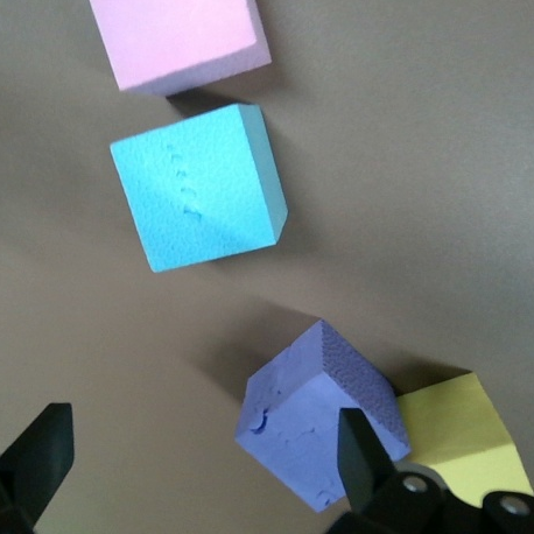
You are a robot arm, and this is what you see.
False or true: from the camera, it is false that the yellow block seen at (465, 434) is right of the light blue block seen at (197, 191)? false
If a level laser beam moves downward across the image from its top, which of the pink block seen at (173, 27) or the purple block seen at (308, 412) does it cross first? the pink block
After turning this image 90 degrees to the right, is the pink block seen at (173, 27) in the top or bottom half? top
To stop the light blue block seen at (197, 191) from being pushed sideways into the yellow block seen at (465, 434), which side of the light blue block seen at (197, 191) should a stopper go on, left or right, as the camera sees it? right
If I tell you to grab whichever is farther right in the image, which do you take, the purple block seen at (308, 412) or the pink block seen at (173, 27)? the purple block
